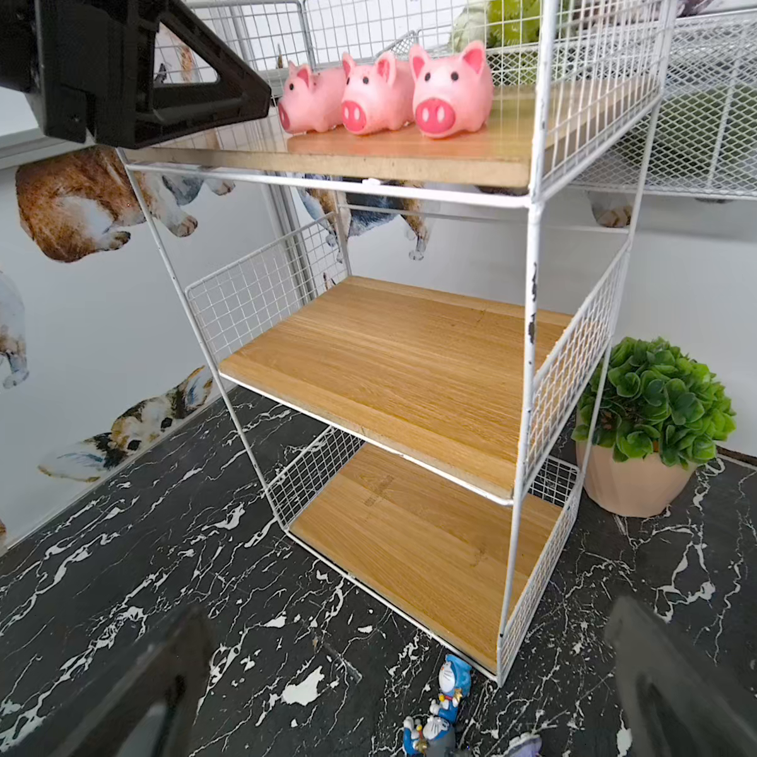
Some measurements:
To slide the potted plant horizontally in the image until it touches the pink pig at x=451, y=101, which way does the potted plant move, left or right? Return JSON.
Answer:
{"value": "left"}
If the potted plant slid into the pink pig, which way would the pink pig get knocked from the camera's view, right or left? Return JSON.
Answer:
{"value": "left"}
To make 'the potted plant is ___ the camera than the pink pig' true, which would you put in the blank, closer to or farther from? Return JSON.
Answer:
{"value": "farther from"}
Cutting away the image from the top down, is the pink pig gone before the potted plant? Return JSON.
Answer:
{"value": "yes"}
Suppose scene points in front of the lens get negative z values. Which object's z is the minimum of the two, the pink pig or the potted plant? Return JSON.
Answer:
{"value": "the potted plant"}
